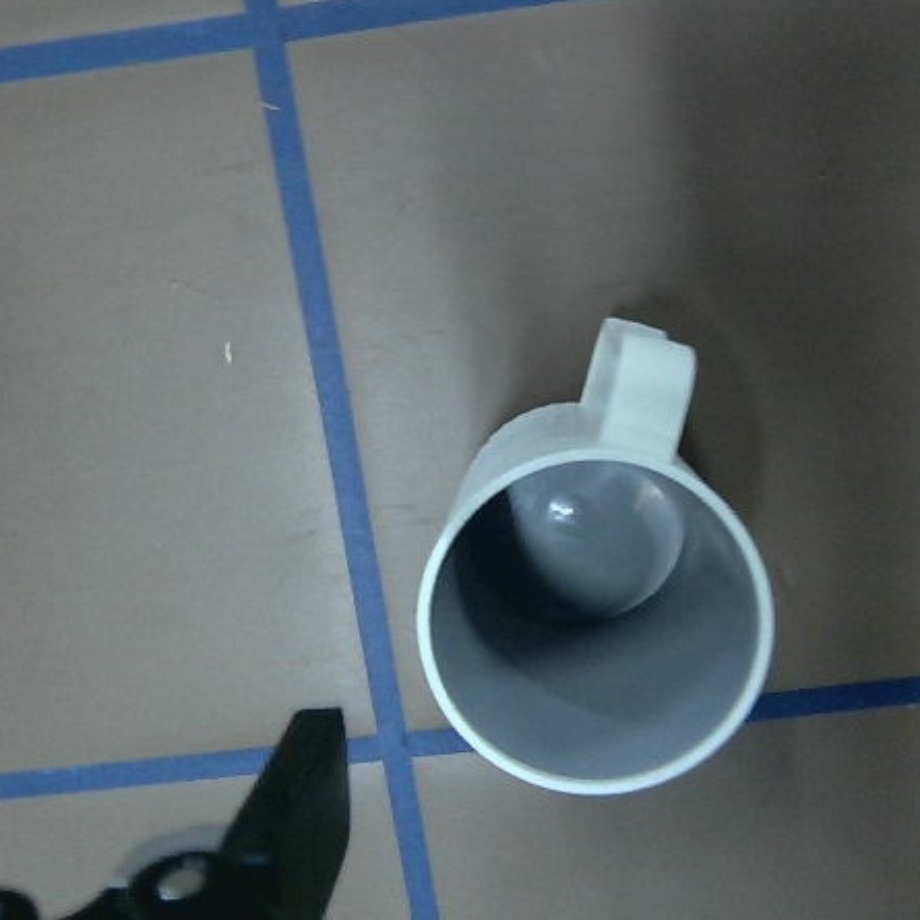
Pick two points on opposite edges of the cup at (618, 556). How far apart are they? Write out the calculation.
Physical size ≈ 7.6 cm
Endpoints: (417, 624), (737, 517)
Size in pixels = √((737 − 417)² + (624 − 517)²) = 337 px
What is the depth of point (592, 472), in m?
0.313
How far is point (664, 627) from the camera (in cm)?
29.5
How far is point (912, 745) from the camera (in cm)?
33.5
